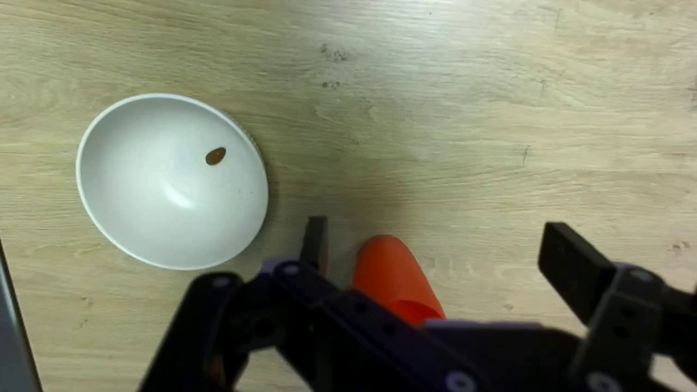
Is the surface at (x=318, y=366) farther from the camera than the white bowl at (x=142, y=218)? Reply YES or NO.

NO.

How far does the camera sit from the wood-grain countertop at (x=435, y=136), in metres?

~0.383 metres.

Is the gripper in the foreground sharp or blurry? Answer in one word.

Blurry

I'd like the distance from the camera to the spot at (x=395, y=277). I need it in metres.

~0.310 metres.

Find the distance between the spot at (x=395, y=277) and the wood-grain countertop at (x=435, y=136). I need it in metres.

~0.149 metres.

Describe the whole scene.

A black gripper reaches in from the bottom of the view over a light wood-grain surface, with an orange object partly hidden behind it. To the left is a white bowl with a small brown item inside. Part of a dark object shows at the lower left edge.

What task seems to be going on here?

The gripper seems to be reaching for or handling an orange object near a bowl, though the exact goal isn't clear.

